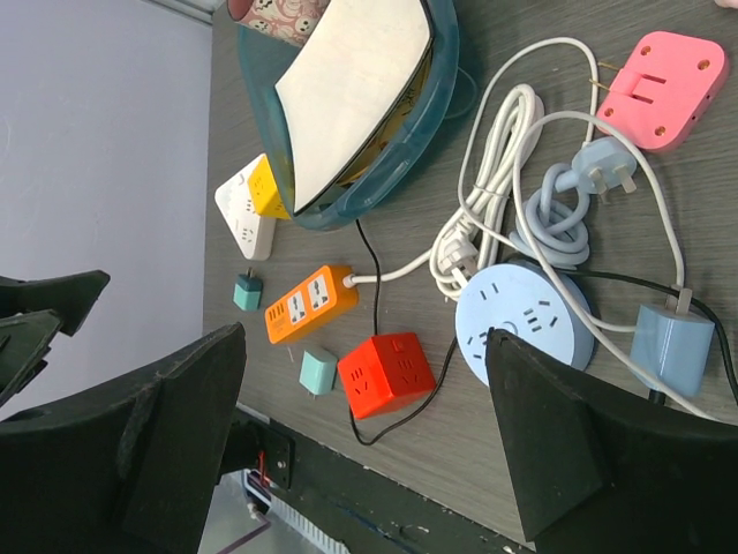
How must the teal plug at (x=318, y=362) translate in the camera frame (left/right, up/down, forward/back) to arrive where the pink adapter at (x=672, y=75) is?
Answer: 24.2 centimetres right, 22.1 centimetres up, 25.0 centimetres back
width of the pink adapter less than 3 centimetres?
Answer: Nope
